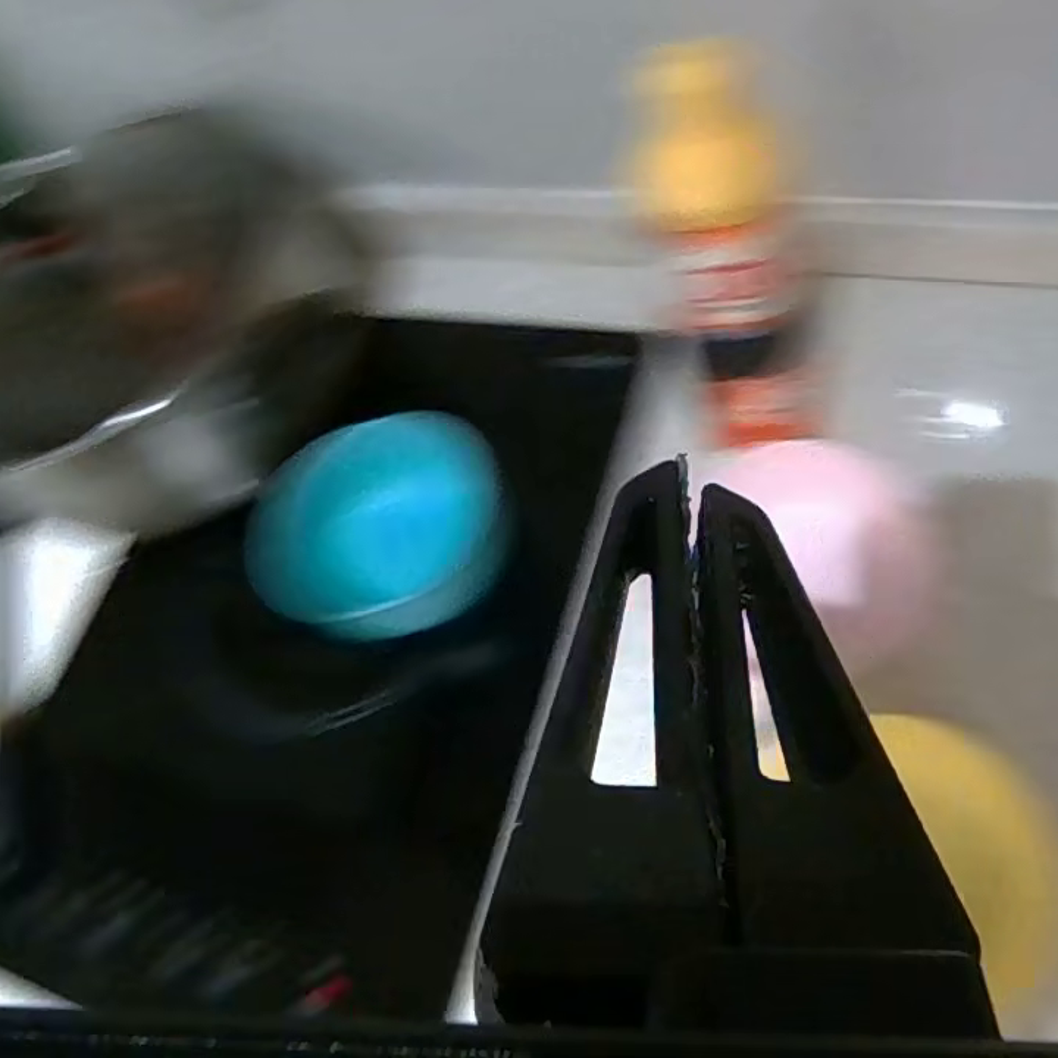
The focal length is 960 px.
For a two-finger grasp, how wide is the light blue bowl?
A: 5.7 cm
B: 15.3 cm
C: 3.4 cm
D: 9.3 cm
B
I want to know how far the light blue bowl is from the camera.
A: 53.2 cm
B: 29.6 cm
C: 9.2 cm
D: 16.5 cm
A
